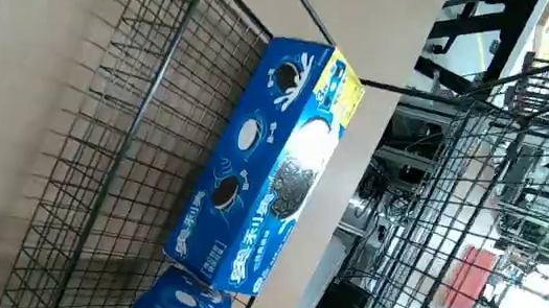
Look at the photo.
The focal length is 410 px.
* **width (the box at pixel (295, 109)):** 77 mm
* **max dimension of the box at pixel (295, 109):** 170 mm
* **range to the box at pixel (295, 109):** 259 mm
